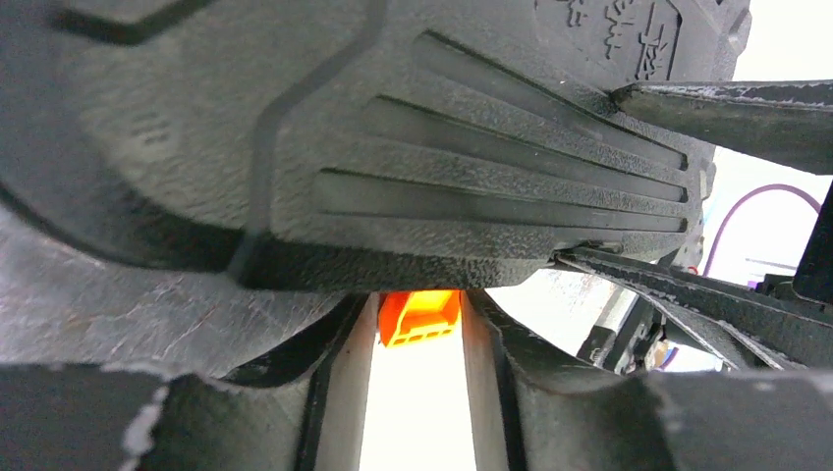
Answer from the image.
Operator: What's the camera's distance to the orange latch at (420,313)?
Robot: The z-distance from the camera to the orange latch at (420,313) is 15.3 cm.
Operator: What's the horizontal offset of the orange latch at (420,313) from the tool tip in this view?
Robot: The horizontal offset in the image from the tool tip to the orange latch at (420,313) is 0.1 cm right.
